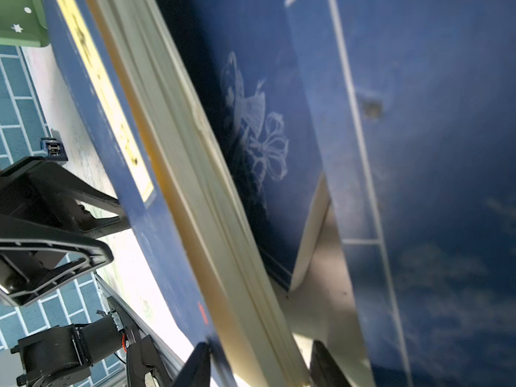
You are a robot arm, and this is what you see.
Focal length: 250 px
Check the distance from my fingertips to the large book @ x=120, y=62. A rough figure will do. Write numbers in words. ninety-nine millimetres
